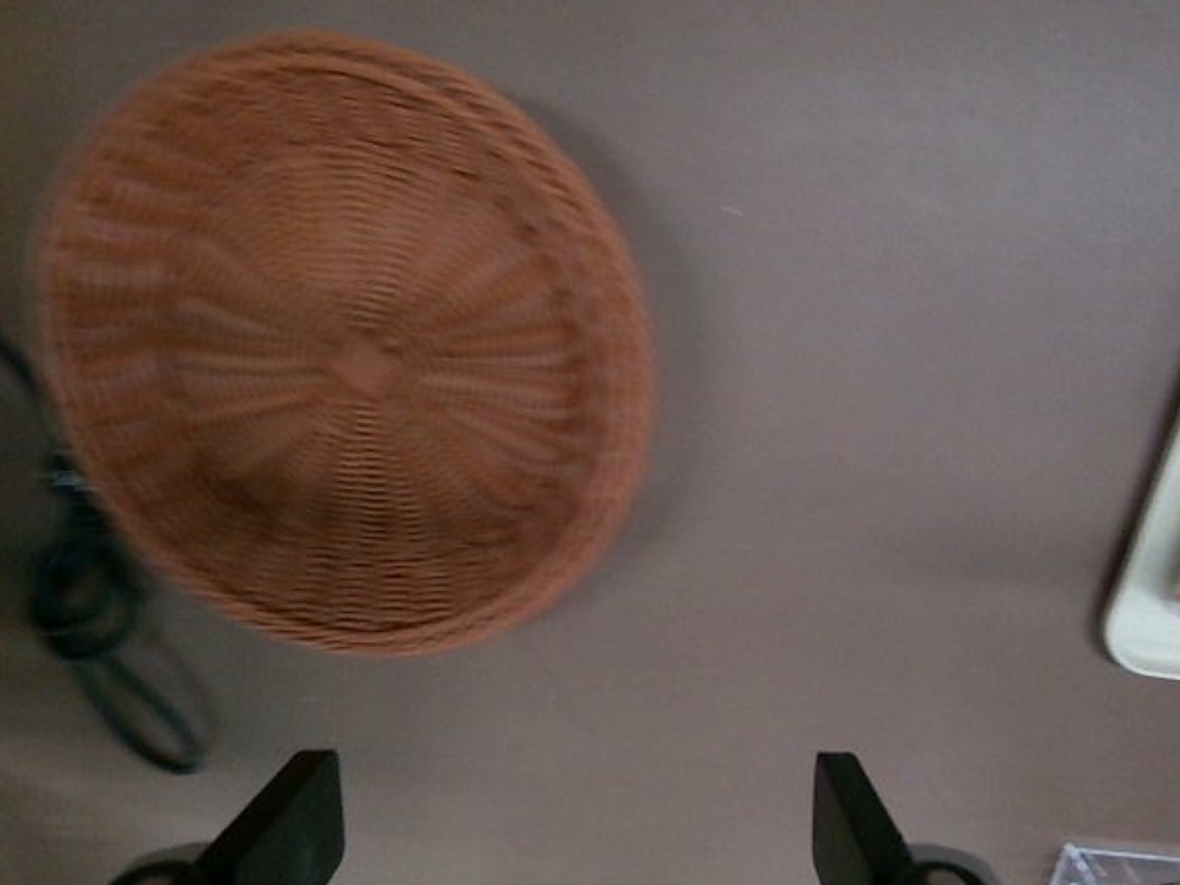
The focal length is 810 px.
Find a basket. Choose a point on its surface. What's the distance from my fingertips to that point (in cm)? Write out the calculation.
Where the fingertips would meet: at (584, 765), depth ~ 16.3 cm
Basket: at (345, 322), depth ~ 41.1 cm
Ahead = object depth - fingertip depth = 41.1 - 16.3 = 24.8 cm
Right of the fingertips ~ -14.1 cm
Down from the fingertips ~ -14.8 cm
Total distance = sqrt(ahead**2 + right**2 + down**2) = sqrt(24.8**2 + (-14.1)**2 + (-14.8)**2) = 32.1 cm
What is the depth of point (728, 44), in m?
0.38
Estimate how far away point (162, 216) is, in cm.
38.5
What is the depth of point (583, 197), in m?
0.35
